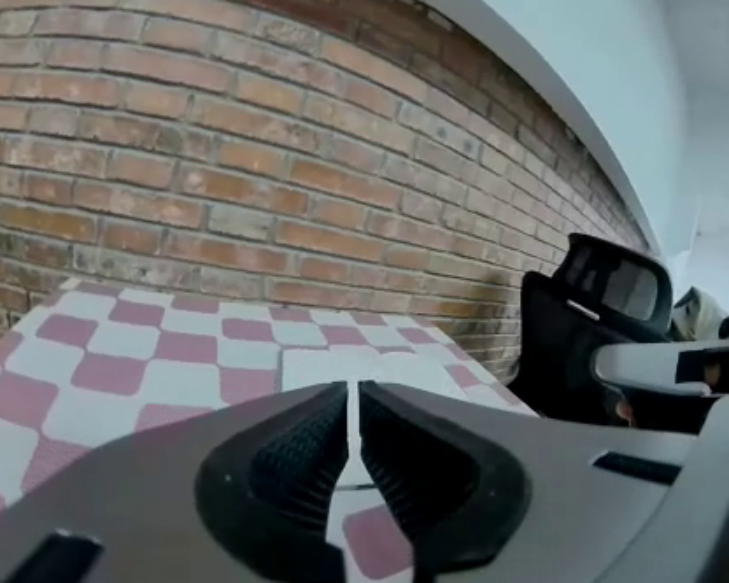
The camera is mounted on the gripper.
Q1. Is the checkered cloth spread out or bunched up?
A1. The checkered cloth is spread out flat.

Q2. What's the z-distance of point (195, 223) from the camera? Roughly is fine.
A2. 390mm.

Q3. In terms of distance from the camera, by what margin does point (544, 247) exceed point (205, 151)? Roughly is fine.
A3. 483mm.

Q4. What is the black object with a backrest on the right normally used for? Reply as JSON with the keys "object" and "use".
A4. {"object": "chair", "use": "sitting on"}

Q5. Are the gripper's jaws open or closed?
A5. The gripper's jaws look closed or nearly closed, with their tips almost touching.

